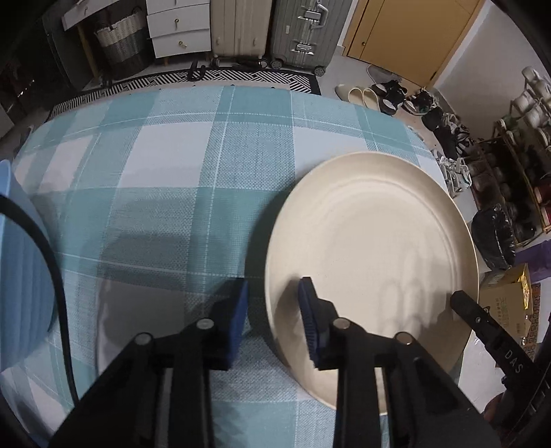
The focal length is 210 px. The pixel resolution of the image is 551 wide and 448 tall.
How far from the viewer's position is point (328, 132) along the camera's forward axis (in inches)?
7.10

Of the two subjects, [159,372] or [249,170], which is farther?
[249,170]

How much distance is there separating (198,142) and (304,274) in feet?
0.44

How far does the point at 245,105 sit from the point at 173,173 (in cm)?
9.7

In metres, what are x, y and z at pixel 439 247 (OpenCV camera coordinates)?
(0.154, 0.017, 0.153)

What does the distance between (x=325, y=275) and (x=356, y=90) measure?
109.5cm

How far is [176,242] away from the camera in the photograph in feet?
0.43

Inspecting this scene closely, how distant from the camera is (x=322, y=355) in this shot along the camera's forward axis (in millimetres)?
69

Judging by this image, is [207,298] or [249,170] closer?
[207,298]

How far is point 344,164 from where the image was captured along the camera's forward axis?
14.6 centimetres

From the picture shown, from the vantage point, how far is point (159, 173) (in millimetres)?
145

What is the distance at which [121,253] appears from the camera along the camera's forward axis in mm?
122

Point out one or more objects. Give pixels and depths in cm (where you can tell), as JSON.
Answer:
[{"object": "round cream-coloured plate", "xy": [375, 248], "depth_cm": 14.5}, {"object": "ribbed light-blue bowl", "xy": [24, 262]}, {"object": "teal-and-white checked tablecloth", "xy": [207, 172], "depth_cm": 15.0}]

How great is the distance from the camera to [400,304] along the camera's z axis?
133 millimetres

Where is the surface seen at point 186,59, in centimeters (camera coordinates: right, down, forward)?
(-51.6, -99.9, 87.5)

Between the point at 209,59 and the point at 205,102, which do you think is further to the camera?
the point at 209,59

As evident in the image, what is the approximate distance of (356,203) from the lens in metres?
0.15

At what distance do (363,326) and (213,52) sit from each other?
1.26 m
